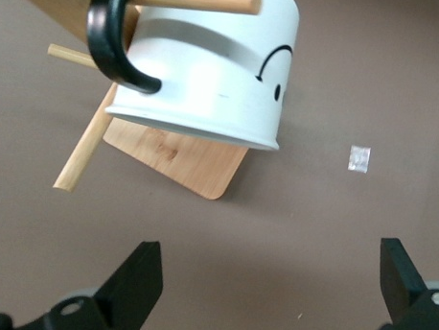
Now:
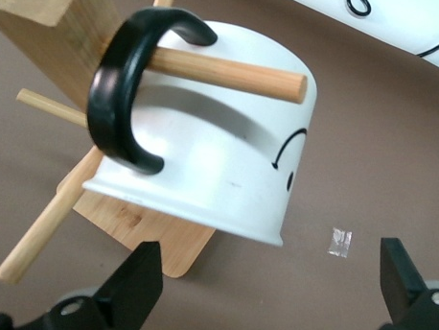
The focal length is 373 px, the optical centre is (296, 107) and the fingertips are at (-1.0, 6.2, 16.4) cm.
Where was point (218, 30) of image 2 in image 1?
out of view
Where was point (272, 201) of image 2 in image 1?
[260, 109]
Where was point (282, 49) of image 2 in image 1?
out of view
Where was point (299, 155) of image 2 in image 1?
[287, 71]
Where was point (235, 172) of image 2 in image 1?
[222, 85]
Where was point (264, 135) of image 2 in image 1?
[245, 52]
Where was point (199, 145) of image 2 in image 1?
[191, 66]
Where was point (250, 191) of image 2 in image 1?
[237, 100]
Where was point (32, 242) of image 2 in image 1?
[77, 160]
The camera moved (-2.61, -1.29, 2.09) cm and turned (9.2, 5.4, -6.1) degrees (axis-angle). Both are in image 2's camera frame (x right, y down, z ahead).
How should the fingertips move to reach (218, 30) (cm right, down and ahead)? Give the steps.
Match in image 1: out of view, so can't triangulate
Depth by eye ~ 16.4 cm
Right of the camera = (x - centre x) * depth / focal length = (218 - 296) * 16.4 / 373 = -3.4 cm
Down from the camera = (y - centre y) * depth / focal length = (30 - 107) * 16.4 / 373 = -3.4 cm
From the fingertips = (right, down, depth) - fingertips = (-3.4, -3.4, 16.4) - (-1.0, 6.2, 16.4) = (-2.4, -9.6, 0.0) cm
Would the fingertips close on that exact spot? no
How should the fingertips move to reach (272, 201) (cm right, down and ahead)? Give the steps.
Match in image 1: (260, 109)
Lens distortion: small
Corrected for the turn = (260, 109) rotated by (-9.2, -5.4, 6.1) degrees = (220, 164)
Disparity in x = 220 - 272 = -52 px
Pixels from centre = 220 - 296 = -76 px
Depth = (focal length * move right - pixels from centre * move ahead) / disparity = (373 * (-2.61) - (-76) * 2.09) / (-52) = (-973.53 - (-158.84)) / (-52) = -814.69 / (-52) = 15.7 cm
Right of the camera = (x - centre x) * depth / focal length = (272 - 296) * 15.7 / 373 = -1.0 cm
Down from the camera = (y - centre y) * depth / focal length = (201 - 107) * 15.7 / 373 = 4.0 cm
From the fingertips = (right, down, depth) - fingertips = (-1.0, 4.0, 15.7) - (-1.0, 6.2, 16.4) = (0.0, -2.2, -0.7) cm
Would the fingertips close on that exact spot? no
